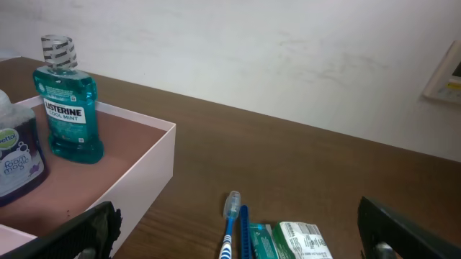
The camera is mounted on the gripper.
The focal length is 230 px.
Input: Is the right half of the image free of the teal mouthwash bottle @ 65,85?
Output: Yes.
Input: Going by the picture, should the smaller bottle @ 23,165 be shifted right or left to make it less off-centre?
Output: Right.
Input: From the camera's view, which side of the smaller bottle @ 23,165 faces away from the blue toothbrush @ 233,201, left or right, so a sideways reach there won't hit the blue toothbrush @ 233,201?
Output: Left.
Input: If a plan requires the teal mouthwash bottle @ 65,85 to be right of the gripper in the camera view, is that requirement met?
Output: No.
